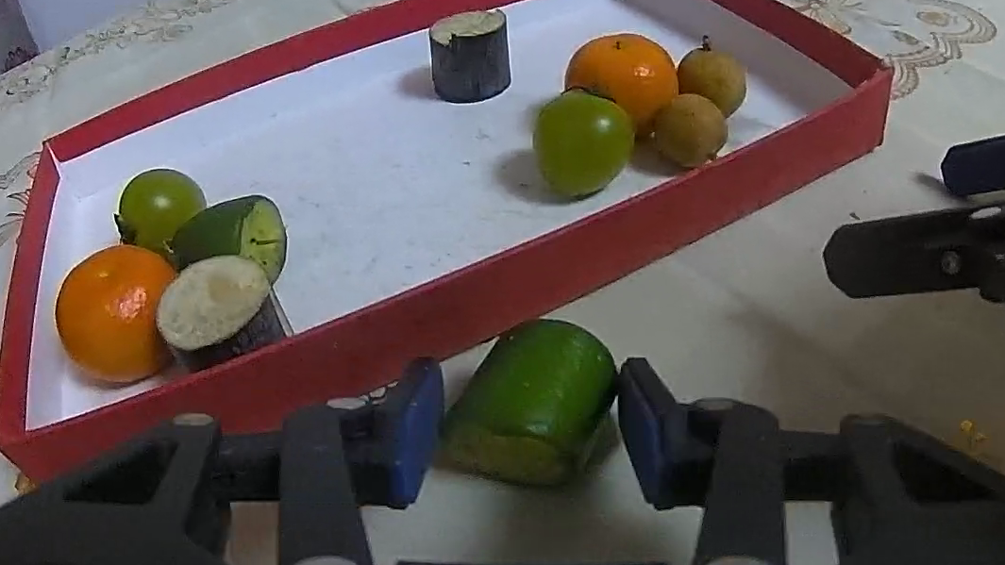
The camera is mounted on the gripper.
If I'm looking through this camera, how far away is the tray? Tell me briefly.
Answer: The tray sits about 23.0 cm away.
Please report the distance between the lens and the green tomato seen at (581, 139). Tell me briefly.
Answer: The depth is 22.6 cm.
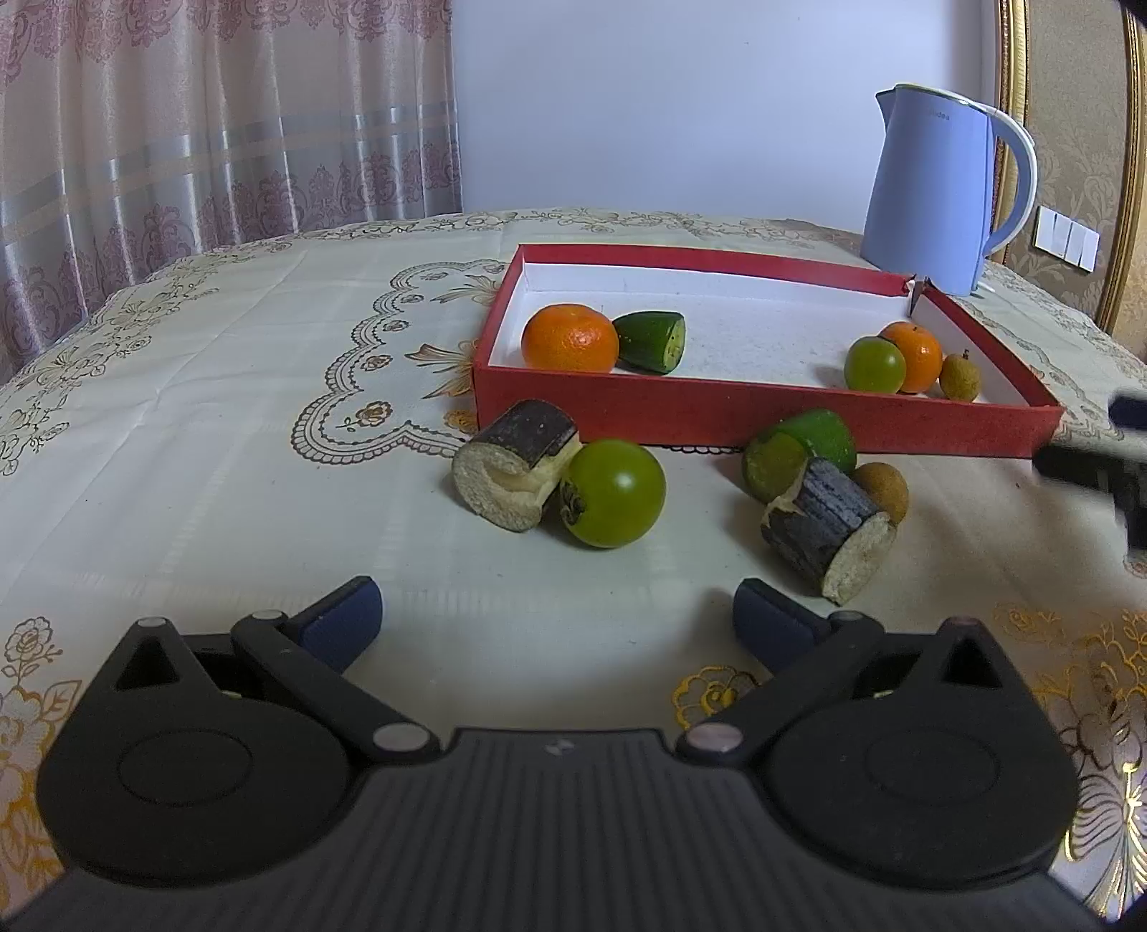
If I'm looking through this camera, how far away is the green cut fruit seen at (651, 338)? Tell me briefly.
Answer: The green cut fruit seen at (651, 338) sits about 24.1 cm away.
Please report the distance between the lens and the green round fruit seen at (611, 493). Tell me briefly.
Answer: The depth is 15.5 cm.
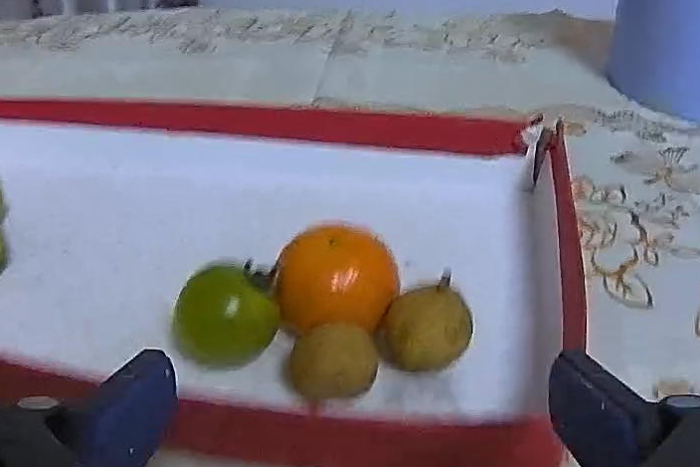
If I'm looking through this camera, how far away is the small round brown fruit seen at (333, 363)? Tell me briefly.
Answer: The small round brown fruit seen at (333, 363) sits about 21.0 cm away.
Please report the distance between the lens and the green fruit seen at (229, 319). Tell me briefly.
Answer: The depth is 22.4 cm.
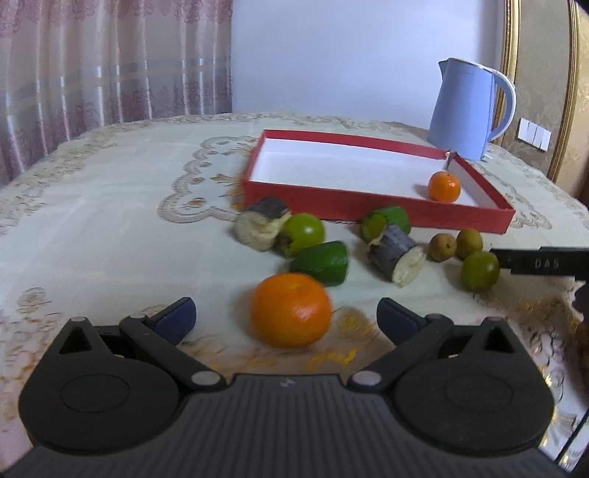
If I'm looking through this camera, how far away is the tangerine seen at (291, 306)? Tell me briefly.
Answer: The tangerine seen at (291, 306) sits about 12.7 cm away.
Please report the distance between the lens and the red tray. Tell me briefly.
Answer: The depth is 32.8 cm.
